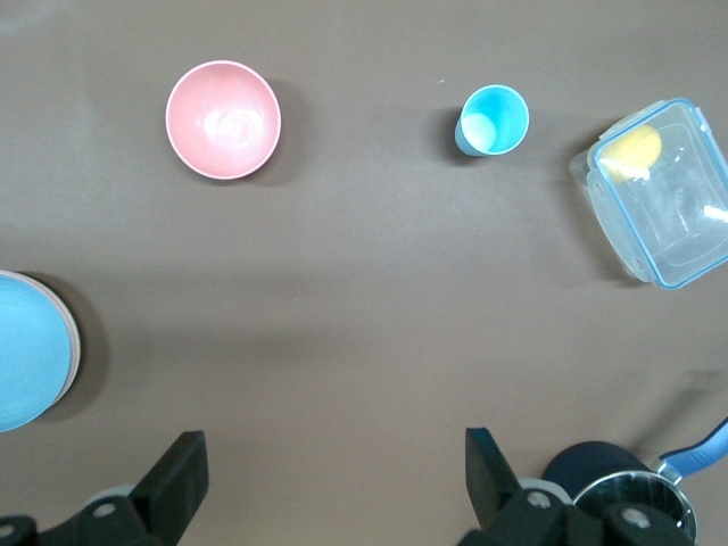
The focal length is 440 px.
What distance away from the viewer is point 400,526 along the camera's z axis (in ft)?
2.052

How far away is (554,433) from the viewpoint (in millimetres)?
616

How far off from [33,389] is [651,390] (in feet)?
2.736

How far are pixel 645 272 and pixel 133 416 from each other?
696 mm

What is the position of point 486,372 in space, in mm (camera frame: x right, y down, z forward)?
(165, 134, 604)

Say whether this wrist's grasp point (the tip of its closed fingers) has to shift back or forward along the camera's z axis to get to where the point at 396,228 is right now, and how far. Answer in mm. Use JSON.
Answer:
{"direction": "forward", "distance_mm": 418}

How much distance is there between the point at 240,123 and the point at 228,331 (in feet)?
0.891

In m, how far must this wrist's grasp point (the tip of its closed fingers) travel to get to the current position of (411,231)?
0.440

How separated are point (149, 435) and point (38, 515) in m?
0.196

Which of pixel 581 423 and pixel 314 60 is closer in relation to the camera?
pixel 314 60

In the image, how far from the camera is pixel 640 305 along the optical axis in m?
0.599

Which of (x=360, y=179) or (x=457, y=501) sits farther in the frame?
(x=457, y=501)

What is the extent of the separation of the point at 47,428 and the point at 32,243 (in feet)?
0.831

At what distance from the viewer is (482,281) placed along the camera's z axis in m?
0.591

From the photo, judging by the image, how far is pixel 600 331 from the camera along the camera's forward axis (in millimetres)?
602

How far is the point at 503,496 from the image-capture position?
0.112m

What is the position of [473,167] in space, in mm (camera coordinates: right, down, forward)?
(140, -140, 576)

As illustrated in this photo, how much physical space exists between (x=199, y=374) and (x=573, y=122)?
0.602 m

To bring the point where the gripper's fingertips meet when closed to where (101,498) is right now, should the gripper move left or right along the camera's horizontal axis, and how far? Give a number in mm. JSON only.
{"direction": "left", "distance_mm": 53}

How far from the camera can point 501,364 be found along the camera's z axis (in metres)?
0.604

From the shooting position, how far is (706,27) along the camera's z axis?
562 millimetres

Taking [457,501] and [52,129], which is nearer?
[52,129]

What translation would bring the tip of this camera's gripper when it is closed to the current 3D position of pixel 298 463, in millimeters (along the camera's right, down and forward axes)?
(-84, 204, 448)

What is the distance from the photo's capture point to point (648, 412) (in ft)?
2.018

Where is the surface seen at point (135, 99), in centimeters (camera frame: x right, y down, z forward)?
(-29.5, -22.4, 55.8)
